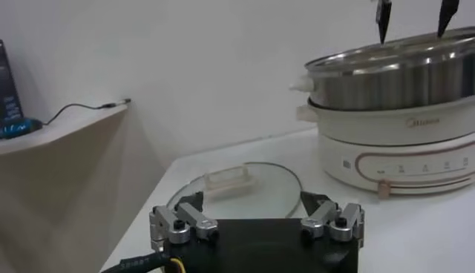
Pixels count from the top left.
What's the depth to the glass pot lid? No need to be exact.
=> 511 mm.
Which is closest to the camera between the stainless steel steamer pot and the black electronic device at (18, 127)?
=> The stainless steel steamer pot.
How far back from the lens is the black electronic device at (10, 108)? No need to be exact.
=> 724 mm.
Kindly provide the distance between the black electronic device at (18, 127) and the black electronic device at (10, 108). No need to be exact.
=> 282 mm.
